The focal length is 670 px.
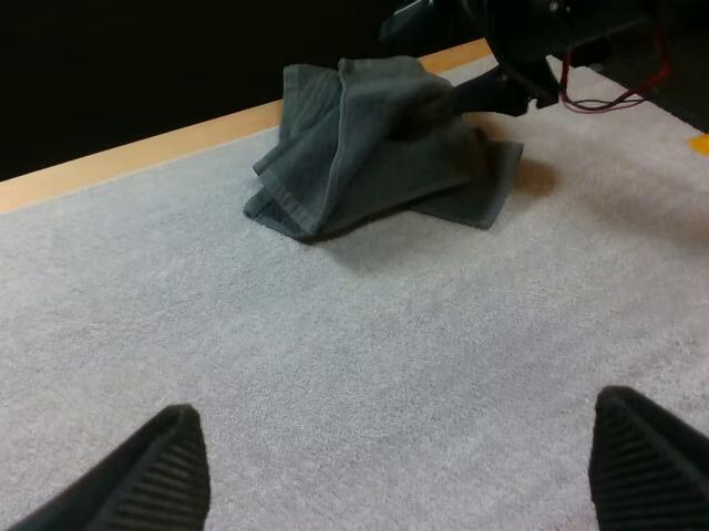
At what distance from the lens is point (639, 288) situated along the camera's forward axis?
0.574 meters

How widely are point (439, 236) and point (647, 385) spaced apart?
220 millimetres

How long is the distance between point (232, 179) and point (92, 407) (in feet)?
0.930

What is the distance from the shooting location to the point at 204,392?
1.636 feet

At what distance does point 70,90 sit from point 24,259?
0.899ft

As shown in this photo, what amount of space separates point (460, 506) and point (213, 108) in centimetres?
58.4

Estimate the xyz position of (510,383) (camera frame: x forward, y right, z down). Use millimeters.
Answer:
(503, 105, 79)

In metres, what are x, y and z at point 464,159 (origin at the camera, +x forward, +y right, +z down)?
(0.641, 0.091, -0.112)

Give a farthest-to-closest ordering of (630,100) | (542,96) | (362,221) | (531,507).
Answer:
(630,100) → (362,221) → (542,96) → (531,507)

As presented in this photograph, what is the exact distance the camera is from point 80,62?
78.1 centimetres

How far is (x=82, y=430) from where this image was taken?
0.475 meters

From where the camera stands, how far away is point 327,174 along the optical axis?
617mm

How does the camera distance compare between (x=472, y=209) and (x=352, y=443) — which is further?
(x=472, y=209)

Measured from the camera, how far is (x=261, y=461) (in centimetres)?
45.7

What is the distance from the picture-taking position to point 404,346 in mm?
528

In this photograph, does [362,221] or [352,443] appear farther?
[362,221]

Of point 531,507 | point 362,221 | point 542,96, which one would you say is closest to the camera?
point 531,507

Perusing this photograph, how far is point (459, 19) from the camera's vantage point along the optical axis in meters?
0.485

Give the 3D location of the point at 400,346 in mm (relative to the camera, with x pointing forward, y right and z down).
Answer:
(528, 25, 54)

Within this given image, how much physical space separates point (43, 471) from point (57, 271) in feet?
0.658

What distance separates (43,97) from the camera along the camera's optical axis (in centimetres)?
77.8

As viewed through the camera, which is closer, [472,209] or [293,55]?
[472,209]

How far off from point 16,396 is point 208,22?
0.515 metres
